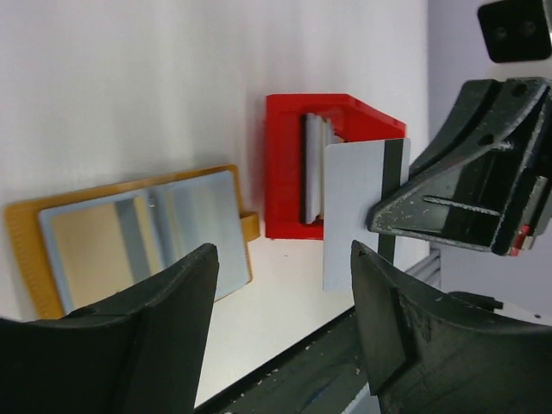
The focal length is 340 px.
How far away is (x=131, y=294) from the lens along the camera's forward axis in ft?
0.288

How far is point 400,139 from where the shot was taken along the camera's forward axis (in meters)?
0.185

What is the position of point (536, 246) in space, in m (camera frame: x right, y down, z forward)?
(0.507, 0.076, 0.658)

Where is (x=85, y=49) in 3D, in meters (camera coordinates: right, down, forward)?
(-0.113, -0.092, 0.194)

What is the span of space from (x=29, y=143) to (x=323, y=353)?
354 mm

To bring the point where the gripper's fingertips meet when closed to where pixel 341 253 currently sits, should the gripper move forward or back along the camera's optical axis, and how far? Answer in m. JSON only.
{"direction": "forward", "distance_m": 0.041}

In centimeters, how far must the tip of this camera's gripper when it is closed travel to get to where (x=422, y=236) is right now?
9.5

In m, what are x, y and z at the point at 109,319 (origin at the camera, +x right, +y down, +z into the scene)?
(-0.034, 0.022, 0.066)

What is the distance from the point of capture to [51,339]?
0.046 metres

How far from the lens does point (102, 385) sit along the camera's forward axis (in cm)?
6.1

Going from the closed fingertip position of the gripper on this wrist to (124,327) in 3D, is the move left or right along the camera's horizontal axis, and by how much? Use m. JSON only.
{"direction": "left", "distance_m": 0.031}

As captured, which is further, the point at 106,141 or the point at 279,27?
the point at 279,27

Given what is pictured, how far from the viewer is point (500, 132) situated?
0.184m

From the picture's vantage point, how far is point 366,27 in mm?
475

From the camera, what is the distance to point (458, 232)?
0.209m

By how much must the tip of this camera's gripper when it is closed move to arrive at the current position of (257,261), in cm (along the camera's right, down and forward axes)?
(-2.2, 3.1, 16.1)

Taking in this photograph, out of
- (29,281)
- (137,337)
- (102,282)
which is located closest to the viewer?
(137,337)

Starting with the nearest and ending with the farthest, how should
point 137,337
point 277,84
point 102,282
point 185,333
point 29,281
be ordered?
point 137,337, point 185,333, point 29,281, point 102,282, point 277,84

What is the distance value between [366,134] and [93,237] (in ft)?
0.984

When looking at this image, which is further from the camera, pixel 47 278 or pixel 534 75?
pixel 534 75

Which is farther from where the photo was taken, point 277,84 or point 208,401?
point 277,84

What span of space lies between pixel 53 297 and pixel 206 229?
0.338 feet

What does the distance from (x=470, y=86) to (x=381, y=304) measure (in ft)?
0.605

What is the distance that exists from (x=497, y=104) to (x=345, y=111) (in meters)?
0.131

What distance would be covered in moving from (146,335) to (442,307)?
0.220 ft

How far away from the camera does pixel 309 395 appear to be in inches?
14.64

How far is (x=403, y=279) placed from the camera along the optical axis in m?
0.098
